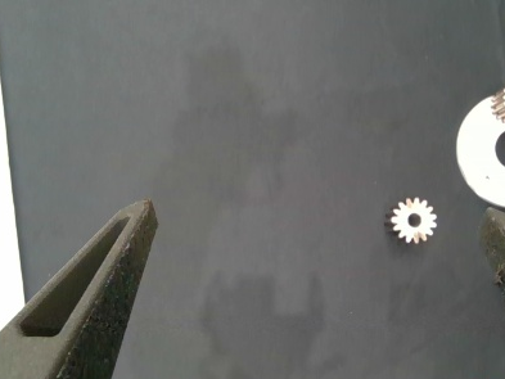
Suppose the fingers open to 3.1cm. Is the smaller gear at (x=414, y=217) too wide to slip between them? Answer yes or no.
Yes.
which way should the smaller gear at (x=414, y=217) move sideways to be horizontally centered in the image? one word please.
left
